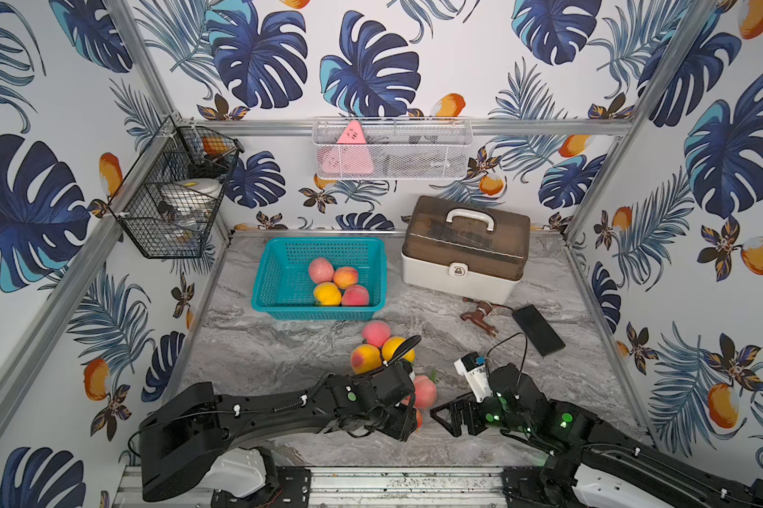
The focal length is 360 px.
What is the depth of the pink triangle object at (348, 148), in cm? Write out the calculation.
Edge pixels: (348, 123), (348, 174)
Real size ≈ 12.4 cm
Size in pixels = 174 - 123 = 51 px
Depth = focal length · real size / size in pixels = 360 · 12.4 / 51 = 87.5 cm
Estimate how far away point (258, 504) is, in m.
0.672
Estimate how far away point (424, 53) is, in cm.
82.2
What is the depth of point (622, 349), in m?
1.010
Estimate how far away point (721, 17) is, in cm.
72.2
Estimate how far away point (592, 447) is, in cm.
53.9
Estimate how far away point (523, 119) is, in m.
0.950
